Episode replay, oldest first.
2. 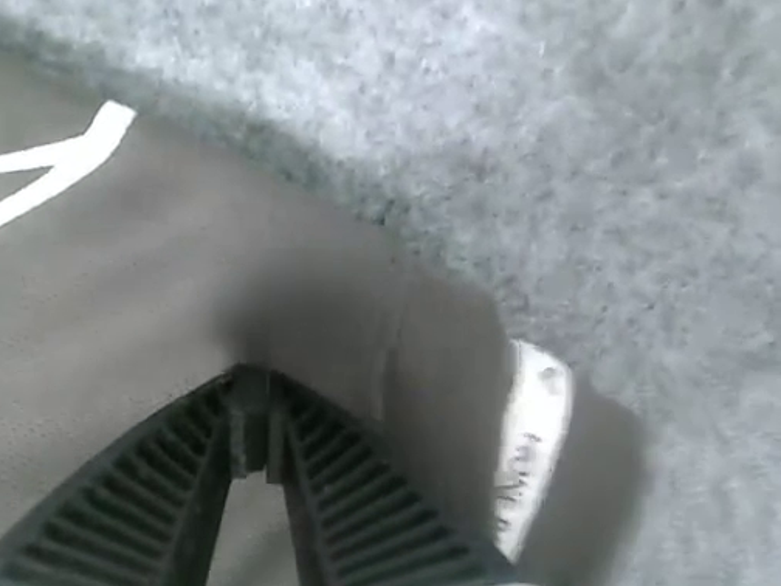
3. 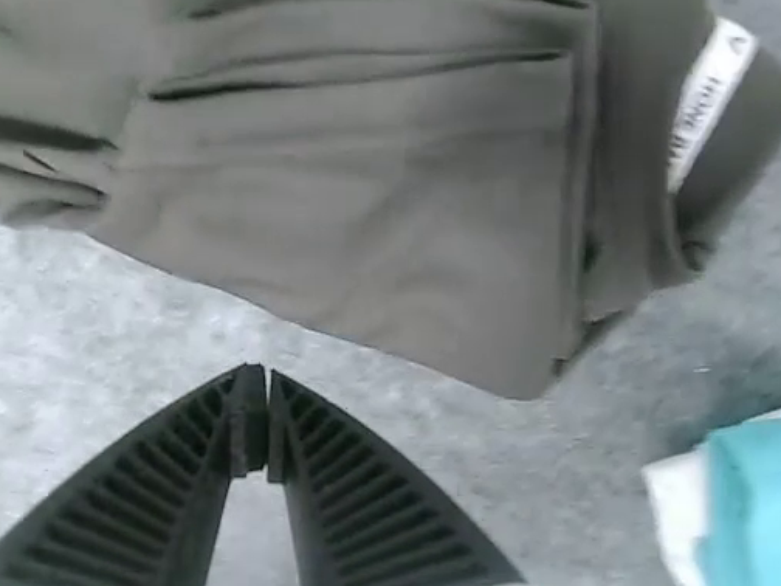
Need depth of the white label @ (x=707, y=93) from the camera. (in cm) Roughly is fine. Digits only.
19
